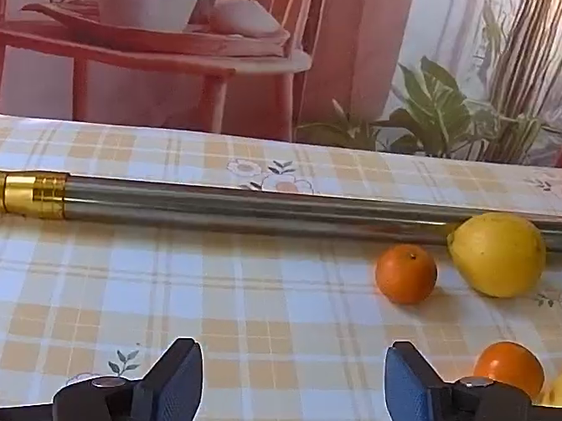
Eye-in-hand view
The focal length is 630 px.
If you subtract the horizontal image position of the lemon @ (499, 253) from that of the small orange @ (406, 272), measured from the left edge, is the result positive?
no
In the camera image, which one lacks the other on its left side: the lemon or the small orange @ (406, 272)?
the small orange
